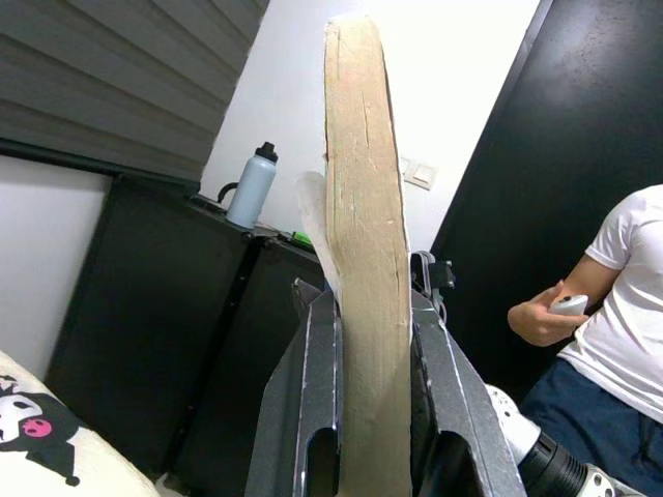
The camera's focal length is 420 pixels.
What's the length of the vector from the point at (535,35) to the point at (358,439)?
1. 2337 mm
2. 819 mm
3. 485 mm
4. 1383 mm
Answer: 4
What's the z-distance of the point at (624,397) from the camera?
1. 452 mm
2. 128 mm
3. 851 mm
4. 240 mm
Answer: 3
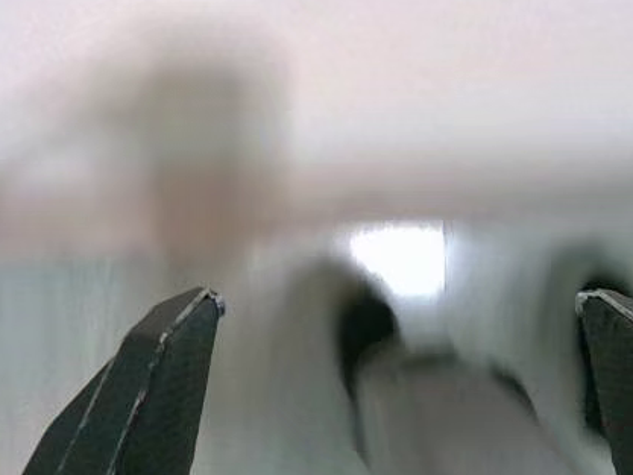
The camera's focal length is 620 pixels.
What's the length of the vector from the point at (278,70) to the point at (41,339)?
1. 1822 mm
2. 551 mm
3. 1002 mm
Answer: 2
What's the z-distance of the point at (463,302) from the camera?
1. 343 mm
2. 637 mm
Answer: 2
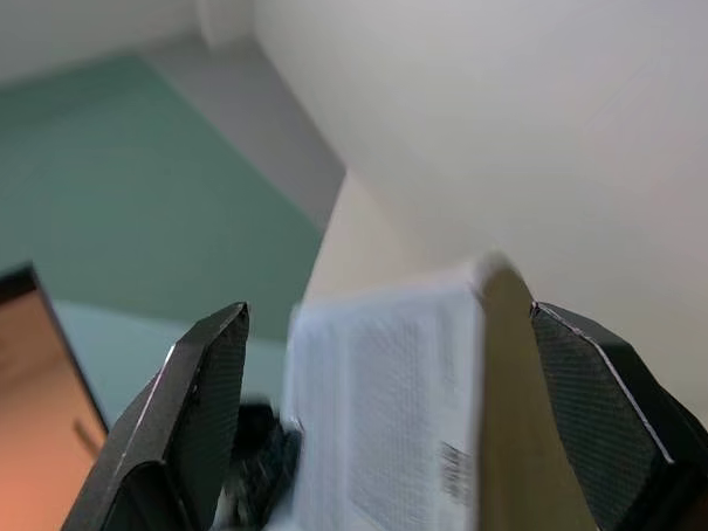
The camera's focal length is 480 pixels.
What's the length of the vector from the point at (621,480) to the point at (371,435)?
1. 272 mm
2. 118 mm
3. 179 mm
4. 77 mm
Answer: 3
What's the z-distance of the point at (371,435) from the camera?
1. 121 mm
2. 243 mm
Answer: 2
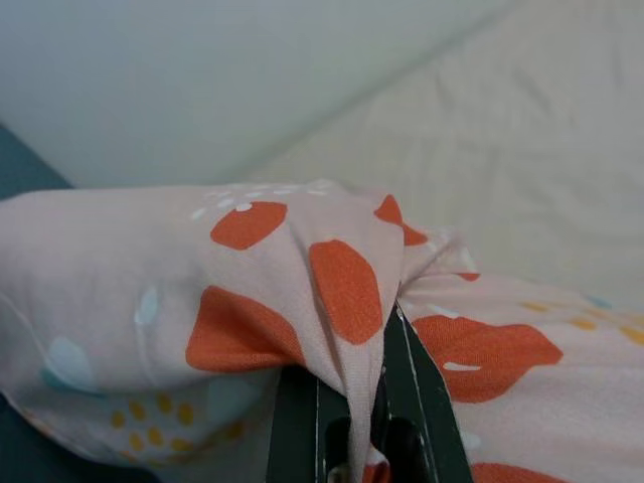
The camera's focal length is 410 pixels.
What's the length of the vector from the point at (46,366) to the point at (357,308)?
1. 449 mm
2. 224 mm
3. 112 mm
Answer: 3
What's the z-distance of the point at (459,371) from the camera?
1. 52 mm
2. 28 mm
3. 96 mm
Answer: 3
